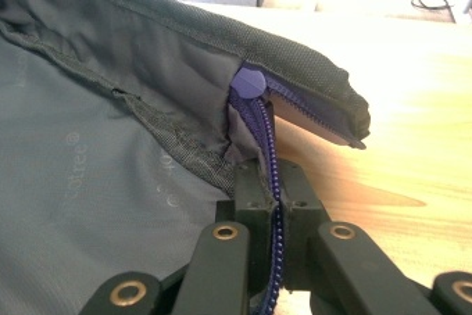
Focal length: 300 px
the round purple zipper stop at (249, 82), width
0.4 inches

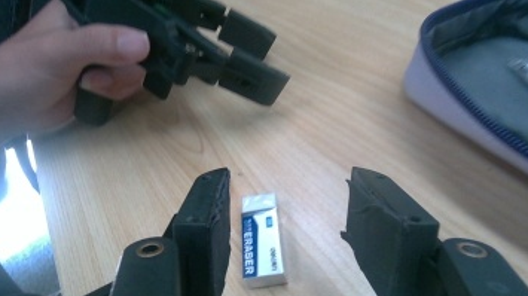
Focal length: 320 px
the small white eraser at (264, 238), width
0.7 inches

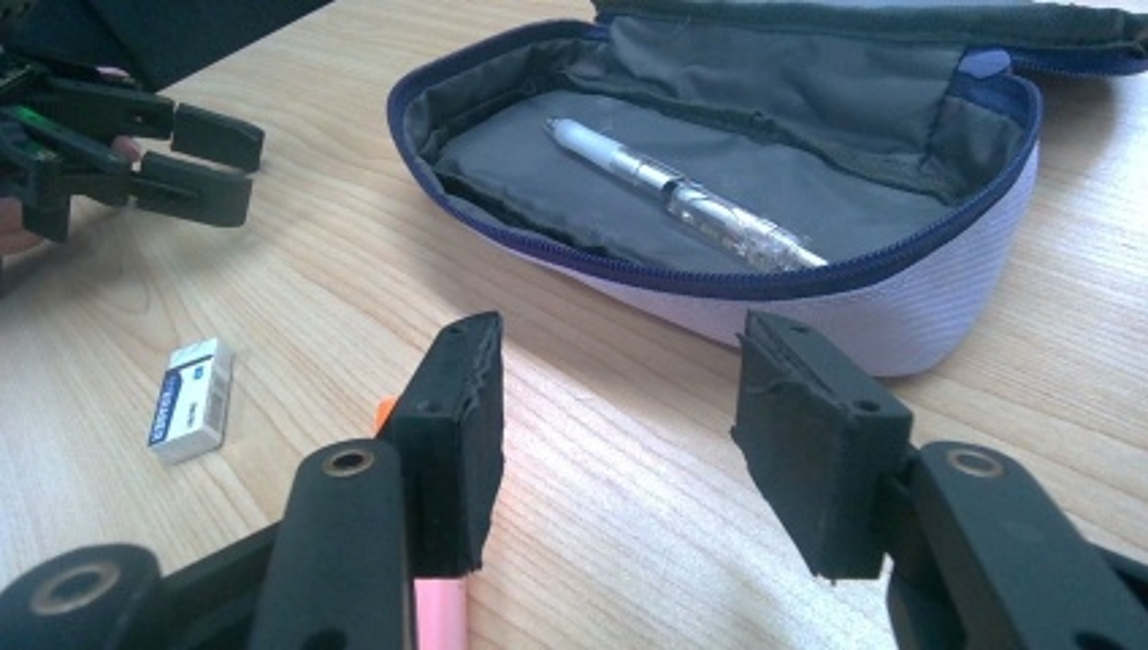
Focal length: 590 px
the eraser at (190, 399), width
0.8 inches

